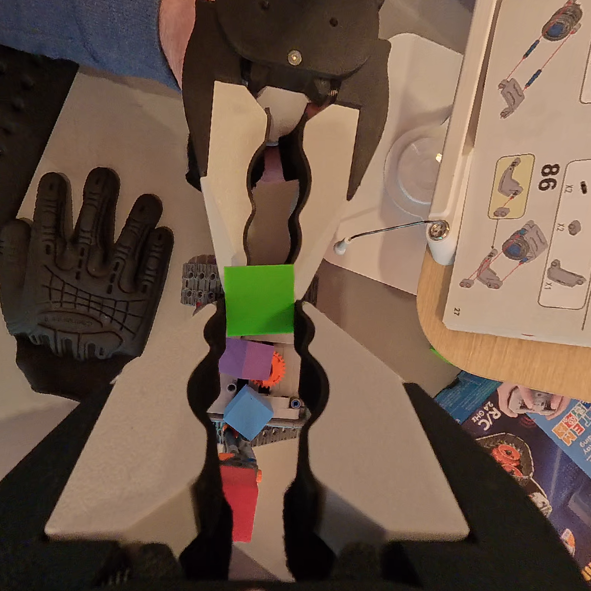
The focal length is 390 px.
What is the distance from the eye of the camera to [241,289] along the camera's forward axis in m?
0.141

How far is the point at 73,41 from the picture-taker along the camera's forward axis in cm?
28.1

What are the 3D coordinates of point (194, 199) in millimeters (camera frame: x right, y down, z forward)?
(-100, -90, 391)

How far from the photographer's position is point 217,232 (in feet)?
0.607

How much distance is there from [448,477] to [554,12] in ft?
0.813

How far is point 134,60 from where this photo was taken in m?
0.267

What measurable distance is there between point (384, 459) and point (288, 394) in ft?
0.739

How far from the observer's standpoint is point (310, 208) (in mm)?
190

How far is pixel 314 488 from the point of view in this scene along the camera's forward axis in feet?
0.222

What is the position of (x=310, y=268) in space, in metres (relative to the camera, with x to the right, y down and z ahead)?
(0.006, -0.011, 0.193)

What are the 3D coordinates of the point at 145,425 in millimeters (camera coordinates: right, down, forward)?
(-31, 27, 76)

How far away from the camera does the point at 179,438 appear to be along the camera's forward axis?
7.4 cm

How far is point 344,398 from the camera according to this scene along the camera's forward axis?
8.8cm

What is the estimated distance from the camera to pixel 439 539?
0.197 ft
